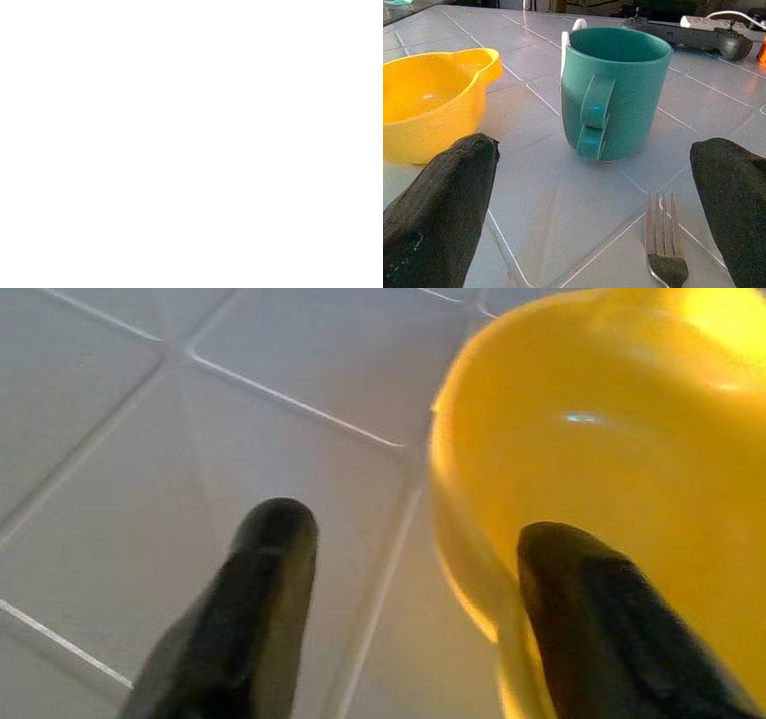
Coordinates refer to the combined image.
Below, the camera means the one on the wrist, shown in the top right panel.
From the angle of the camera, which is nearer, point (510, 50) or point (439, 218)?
point (439, 218)

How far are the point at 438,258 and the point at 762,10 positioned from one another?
62.5 centimetres

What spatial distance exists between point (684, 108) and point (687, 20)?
29.4 centimetres

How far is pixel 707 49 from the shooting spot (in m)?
0.450

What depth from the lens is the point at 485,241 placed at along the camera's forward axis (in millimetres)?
171

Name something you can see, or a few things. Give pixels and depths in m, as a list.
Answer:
- fork (664,253): 0.172 m

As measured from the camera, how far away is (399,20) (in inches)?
20.37

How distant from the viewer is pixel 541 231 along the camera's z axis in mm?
180

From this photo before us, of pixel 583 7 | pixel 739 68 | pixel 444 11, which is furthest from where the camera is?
pixel 583 7

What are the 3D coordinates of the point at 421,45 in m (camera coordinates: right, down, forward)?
(-0.223, -0.143, 0.417)

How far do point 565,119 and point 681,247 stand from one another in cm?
11.4

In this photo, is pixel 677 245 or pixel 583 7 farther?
pixel 583 7

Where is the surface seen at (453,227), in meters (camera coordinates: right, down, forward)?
(-0.027, 0.019, 0.067)

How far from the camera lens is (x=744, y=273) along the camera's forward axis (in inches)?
2.99

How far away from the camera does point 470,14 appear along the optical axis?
0.566 metres

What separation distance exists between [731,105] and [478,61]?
271 mm

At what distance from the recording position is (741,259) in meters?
0.077

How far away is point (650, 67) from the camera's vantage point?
0.593ft
